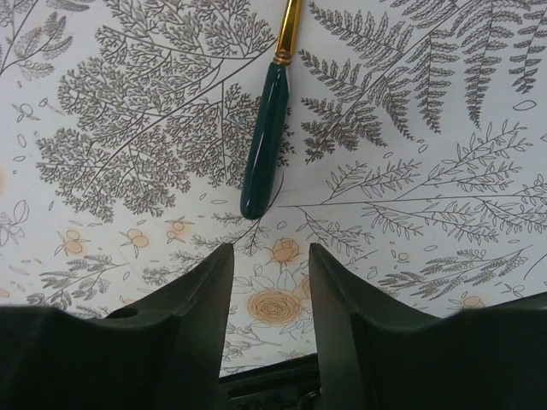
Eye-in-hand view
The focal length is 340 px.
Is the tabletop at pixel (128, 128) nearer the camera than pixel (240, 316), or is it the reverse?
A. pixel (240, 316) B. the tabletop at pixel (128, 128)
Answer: B
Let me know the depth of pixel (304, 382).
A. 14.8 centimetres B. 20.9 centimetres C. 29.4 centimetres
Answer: C
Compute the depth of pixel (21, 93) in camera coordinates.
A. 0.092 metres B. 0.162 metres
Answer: B
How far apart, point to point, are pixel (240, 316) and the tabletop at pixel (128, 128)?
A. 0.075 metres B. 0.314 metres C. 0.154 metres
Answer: C
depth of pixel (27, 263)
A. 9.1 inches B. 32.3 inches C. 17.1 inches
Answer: A
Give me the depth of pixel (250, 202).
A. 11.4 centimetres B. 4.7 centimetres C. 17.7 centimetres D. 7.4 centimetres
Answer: C
